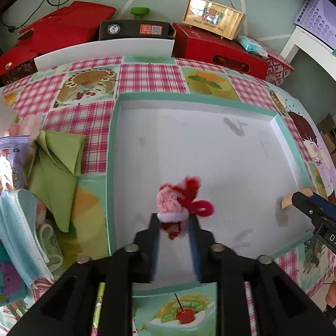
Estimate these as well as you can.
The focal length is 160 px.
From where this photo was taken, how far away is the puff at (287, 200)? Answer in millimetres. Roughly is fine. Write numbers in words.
One hundred seventy-two millimetres
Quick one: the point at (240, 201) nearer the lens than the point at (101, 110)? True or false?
True
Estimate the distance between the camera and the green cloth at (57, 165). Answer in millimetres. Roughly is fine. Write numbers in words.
One hundred forty-two millimetres
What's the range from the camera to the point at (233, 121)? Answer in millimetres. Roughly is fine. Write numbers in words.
Two hundred forty millimetres
